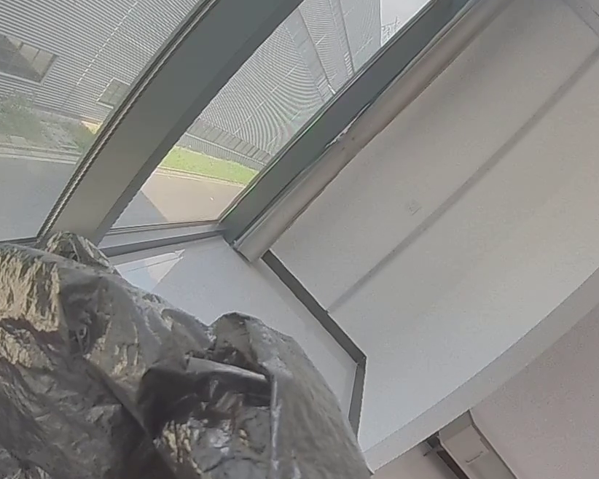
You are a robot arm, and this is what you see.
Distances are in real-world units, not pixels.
[request] Compute the norm of the vector from pixel (575, 133) to pixel (444, 83).
[reply] 96 centimetres
[request] Please estimate how far pixel (196, 223) lies from pixel (369, 127).
[reply] 121 centimetres
[request] Depth estimate for pixel (28, 139), please.
[reply] 76 centimetres
[request] What's the distance from my viewpoint to pixel (411, 413)?
[reply] 153 centimetres
[request] From where this photo was taken, how far away is pixel (575, 133)?
[reply] 227 centimetres
[request] Distance from pixel (411, 413) to pixel (551, 170)?
[reply] 189 centimetres
[request] Does the gap between the lens and pixel (369, 127) exceed 350 centimetres?
[reply] no
